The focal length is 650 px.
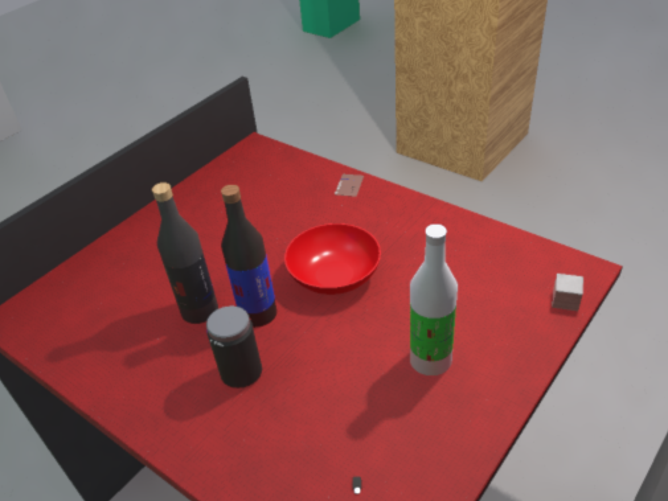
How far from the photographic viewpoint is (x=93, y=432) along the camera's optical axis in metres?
1.723

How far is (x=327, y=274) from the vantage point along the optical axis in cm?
135.7

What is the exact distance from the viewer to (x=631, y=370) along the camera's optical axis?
6.829ft

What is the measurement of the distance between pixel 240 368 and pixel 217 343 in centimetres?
6.9

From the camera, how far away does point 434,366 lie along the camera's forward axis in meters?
1.128

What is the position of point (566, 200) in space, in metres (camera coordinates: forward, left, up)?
(2.764, -0.985, 0.212)

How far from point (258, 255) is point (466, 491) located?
52.3cm

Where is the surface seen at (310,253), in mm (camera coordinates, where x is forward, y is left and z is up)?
(1387, 51, -6)

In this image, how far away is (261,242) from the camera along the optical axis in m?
1.161

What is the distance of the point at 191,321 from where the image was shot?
1.282 meters

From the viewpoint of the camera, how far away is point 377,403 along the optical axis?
1.109 meters

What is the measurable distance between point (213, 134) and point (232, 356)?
781mm

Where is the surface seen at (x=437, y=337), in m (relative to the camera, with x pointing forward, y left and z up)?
(1.078, -0.171, -0.145)

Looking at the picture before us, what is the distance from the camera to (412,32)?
268.7cm

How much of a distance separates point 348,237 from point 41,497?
4.187ft

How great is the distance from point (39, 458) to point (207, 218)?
1056 millimetres

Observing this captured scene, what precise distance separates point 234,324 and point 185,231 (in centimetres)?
20.1

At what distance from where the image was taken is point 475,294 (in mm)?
1287
